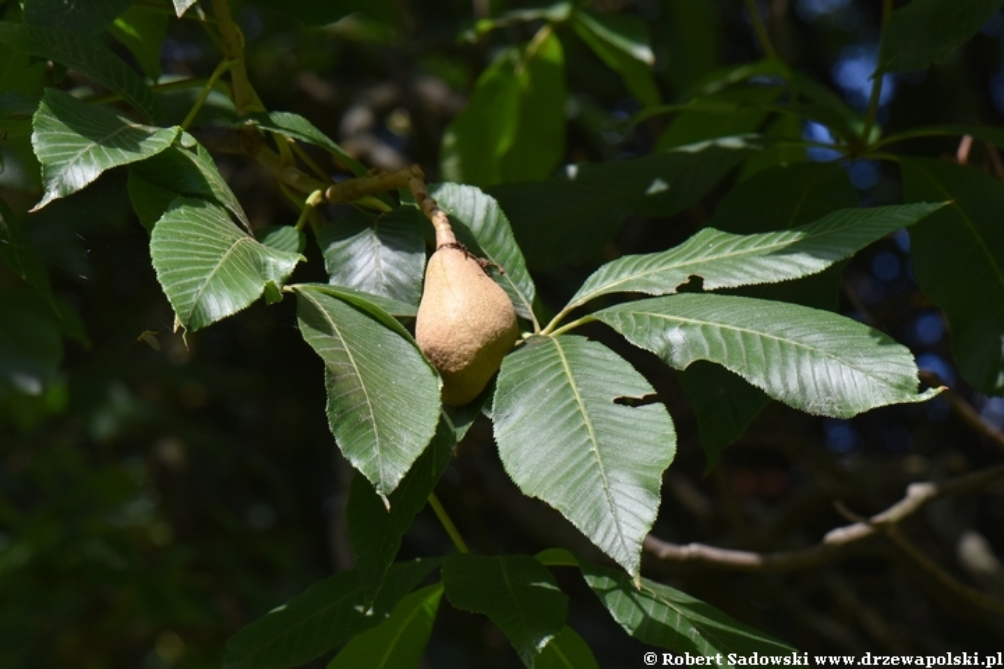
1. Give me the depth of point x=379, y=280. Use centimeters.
57.1 cm
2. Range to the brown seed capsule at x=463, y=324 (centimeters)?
52.0 cm
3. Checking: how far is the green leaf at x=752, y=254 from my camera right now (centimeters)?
55.5 cm
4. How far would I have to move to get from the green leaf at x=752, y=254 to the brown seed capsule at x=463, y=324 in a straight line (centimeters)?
11.1 cm
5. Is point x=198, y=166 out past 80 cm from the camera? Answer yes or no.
No
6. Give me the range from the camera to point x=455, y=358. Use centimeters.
52.0 cm
